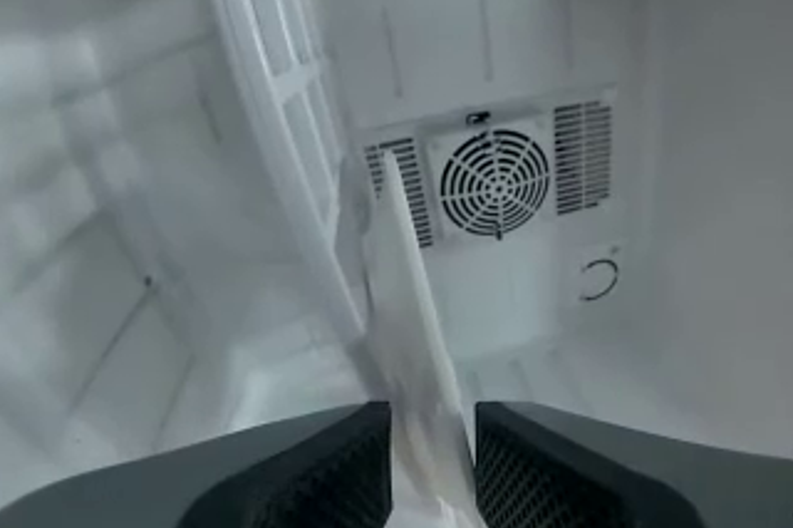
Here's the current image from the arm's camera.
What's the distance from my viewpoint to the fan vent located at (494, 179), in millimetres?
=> ~261 mm
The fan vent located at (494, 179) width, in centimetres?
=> ~8.3 cm
